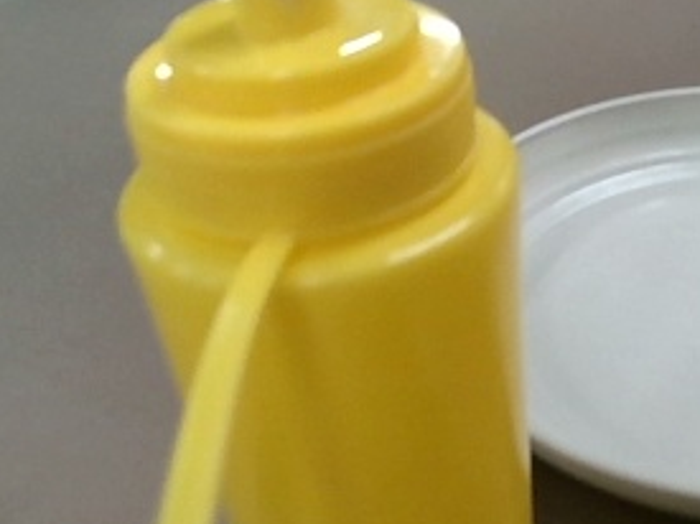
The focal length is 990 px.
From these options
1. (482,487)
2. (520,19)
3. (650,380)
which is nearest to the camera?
(482,487)

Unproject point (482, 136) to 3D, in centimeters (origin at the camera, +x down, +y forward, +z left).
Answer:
(-1.4, 11.0, -1.5)

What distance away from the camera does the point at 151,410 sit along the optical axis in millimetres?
295

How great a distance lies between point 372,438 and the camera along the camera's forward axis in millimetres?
114

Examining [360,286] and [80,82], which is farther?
[80,82]

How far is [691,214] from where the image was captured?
32.3 cm

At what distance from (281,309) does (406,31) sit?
3.1cm

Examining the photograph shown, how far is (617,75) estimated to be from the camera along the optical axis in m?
0.427

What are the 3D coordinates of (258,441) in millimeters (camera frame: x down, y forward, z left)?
(21, 116, 11)

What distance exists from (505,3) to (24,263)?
27.0 cm

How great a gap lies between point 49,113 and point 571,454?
33.7cm

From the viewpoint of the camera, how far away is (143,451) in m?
0.282

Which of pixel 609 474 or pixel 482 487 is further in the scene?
pixel 609 474

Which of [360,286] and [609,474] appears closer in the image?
[360,286]

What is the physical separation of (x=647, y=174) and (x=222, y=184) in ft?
0.877

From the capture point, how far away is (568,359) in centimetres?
27.3

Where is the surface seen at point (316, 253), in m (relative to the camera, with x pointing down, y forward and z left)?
(-0.001, 0.102, 0.003)

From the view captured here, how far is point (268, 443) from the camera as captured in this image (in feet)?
0.380

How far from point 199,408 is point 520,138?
260 millimetres

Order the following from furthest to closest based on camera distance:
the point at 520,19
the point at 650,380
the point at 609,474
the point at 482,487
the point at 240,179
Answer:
the point at 520,19, the point at 650,380, the point at 609,474, the point at 482,487, the point at 240,179

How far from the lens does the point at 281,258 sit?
0.326ft

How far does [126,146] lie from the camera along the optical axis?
438 millimetres
